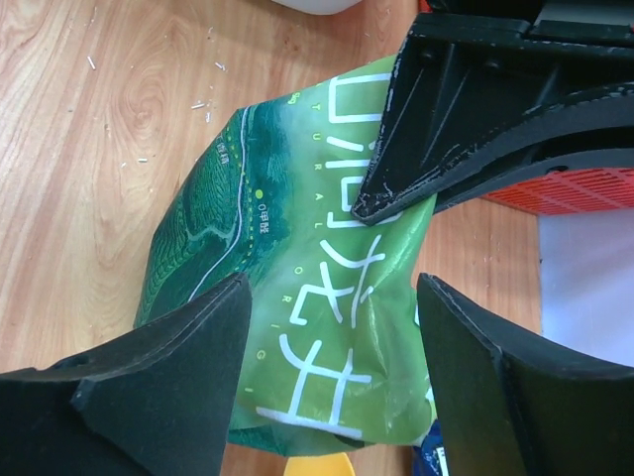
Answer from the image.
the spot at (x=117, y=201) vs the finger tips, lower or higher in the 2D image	higher
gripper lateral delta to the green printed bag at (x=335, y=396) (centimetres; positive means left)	-0.6
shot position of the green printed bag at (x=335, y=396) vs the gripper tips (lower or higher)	lower
